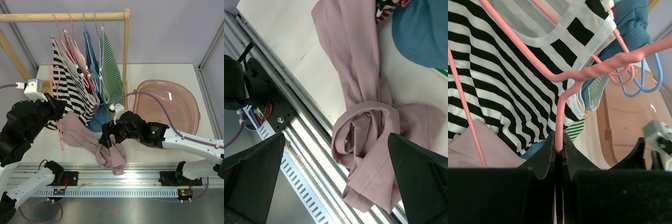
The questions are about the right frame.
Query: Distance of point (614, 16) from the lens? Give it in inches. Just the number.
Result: 8.3
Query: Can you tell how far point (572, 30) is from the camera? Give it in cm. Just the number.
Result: 21.1
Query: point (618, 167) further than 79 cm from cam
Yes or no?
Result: no
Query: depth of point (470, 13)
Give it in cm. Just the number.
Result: 32.3
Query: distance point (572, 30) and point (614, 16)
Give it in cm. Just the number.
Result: 5.3
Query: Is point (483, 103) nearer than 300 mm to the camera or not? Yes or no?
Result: no
